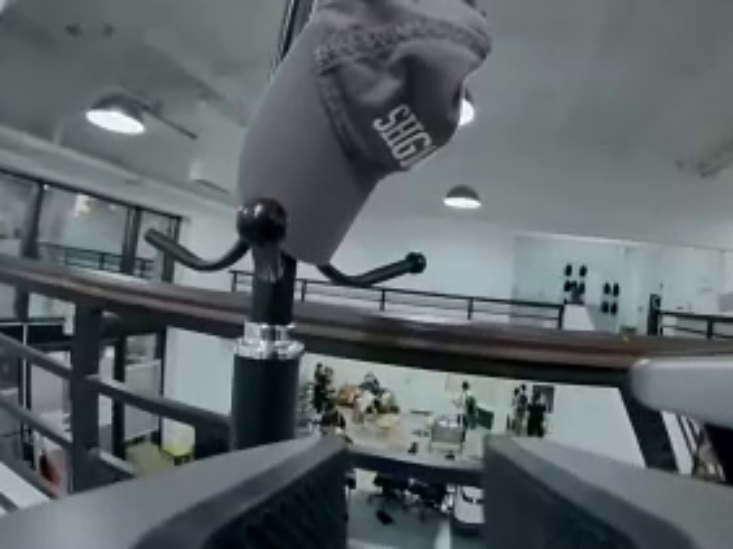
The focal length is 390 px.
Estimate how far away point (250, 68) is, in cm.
365.4
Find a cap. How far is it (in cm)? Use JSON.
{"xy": [360, 102], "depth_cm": 22.5}
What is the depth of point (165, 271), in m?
5.480
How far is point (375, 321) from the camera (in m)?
0.586
